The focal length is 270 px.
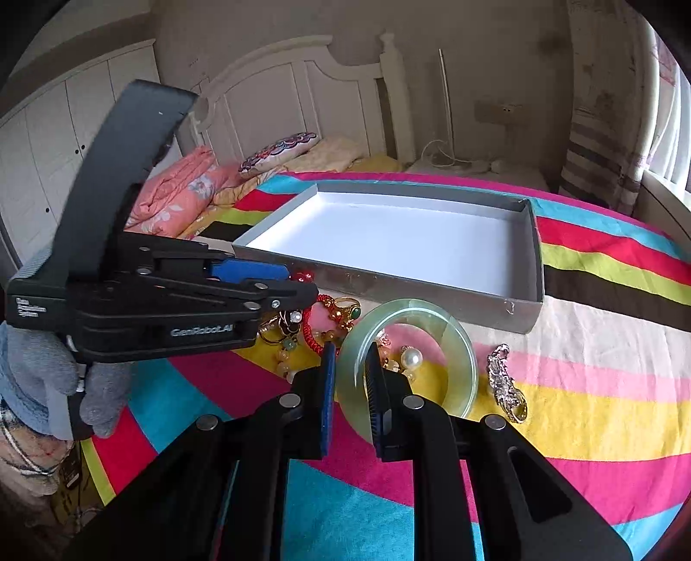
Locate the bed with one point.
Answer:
[605,388]

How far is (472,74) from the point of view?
669mm

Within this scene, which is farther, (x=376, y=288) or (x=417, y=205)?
(x=417, y=205)

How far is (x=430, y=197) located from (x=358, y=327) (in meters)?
0.238

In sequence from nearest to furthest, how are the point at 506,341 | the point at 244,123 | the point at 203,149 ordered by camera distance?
the point at 506,341 < the point at 203,149 < the point at 244,123

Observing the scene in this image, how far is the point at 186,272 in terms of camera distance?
5.97 inches

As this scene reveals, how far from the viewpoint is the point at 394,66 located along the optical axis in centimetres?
75.0

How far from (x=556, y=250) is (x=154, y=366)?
0.417 meters

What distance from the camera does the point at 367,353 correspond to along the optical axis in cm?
11.1

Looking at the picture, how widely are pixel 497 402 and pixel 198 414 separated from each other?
0.195 m

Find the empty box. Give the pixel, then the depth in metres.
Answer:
(496, 302), 0.150 metres

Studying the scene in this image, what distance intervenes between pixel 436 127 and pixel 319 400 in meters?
1.117

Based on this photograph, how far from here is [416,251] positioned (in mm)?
247

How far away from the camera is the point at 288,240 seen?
309mm

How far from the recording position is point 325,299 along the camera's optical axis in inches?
8.51

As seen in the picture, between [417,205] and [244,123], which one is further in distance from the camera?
[244,123]

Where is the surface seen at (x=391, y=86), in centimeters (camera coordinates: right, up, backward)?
(17.4, 77.5, -81.7)

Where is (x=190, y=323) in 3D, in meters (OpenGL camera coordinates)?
(-0.057, -0.014, -0.084)

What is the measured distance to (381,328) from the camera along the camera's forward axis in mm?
121
